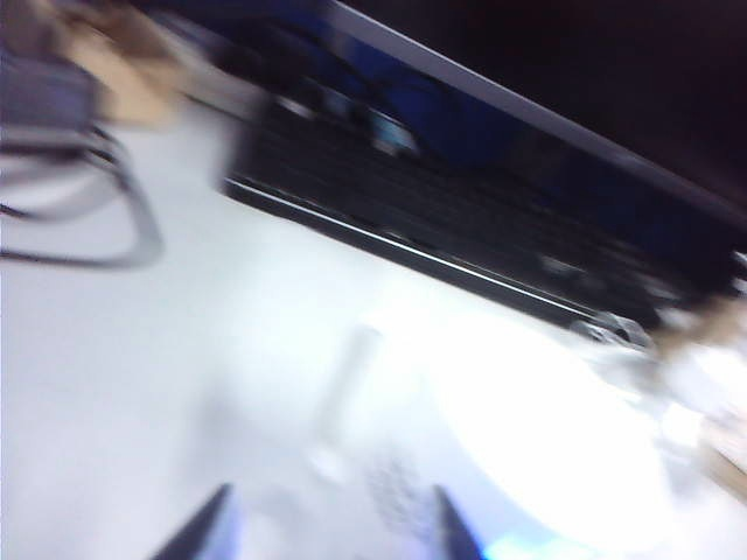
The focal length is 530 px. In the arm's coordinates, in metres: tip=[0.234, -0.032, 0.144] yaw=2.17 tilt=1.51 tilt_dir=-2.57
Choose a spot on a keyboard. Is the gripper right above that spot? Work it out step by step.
Keyboard: pixel (483, 232)
Where the gripper would land: below the image
Gap right in the image ≈ 0.141 m
Gap up in the image ≈ 0.358 m
Image right, in the arm's axes = (cos(yaw), sin(yaw)) = (cos(2.17), sin(2.17)) = (-0.564, 0.826)
Image up, in the arm's axes = (-sin(yaw), cos(yaw)) = (-0.826, -0.564)
Move = gap right · image right + gap up · image up = 0.141 · (-0.564, 0.826) + 0.358 · (-0.826, -0.564) = (-0.375, -0.085) m
Goal = tip + move = (0.234, -0.032) + (-0.375, -0.085) = (-0.141, -0.117) m
Length of the move = √((-0.375)² + (-0.085)²) = 0.385 m
Lined up (within 0.02 m)? 0.385 ≥ 0.02, so no
